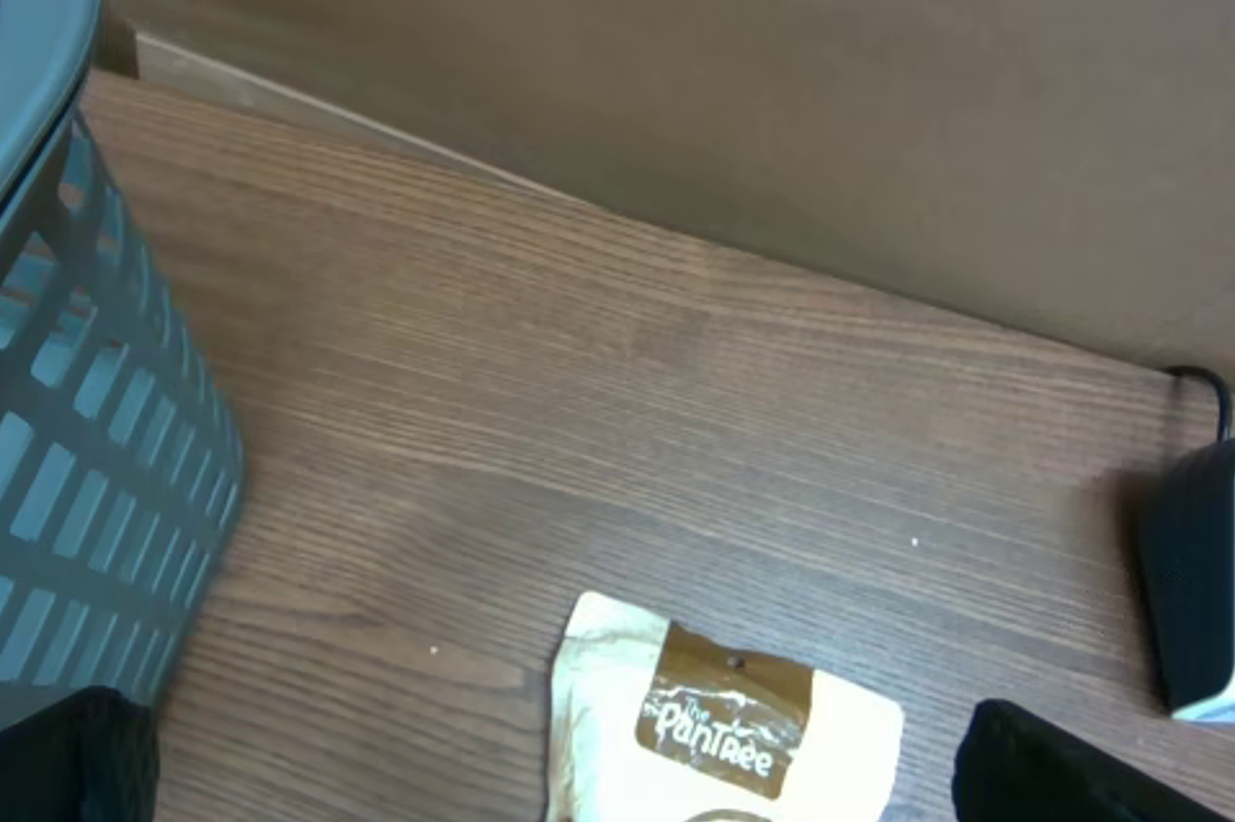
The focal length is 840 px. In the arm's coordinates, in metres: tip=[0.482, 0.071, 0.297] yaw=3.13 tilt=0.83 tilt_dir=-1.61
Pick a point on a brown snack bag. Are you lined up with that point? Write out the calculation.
Brown snack bag: pixel (725, 751)
Going straight down, the gripper lands at: (521, 765)
Error right in the image: about 0.087 m
Error up in the image: about 0.006 m
Image right, in the arm's axes = (cos(yaw), sin(yaw)) = (cos(3.13), sin(3.13)) = (-1.000, 0.012)
Image up, in the arm's axes = (-sin(yaw), cos(yaw)) = (-0.012, -1.000)
Move = error right * image right + error up * image up = 0.087 * (-1.000, 0.012) + 0.006 * (-0.012, -1.000) = (-0.087, -0.005) m
New position = tip + move = (0.482, 0.071) + (-0.087, -0.005) = (0.395, 0.066) m
Distance to move = sqrt((-0.087)^2 + (-0.005)^2) = 0.087 m
Lined up (within 0.02 m)? 0.087 >= 0.02, so no
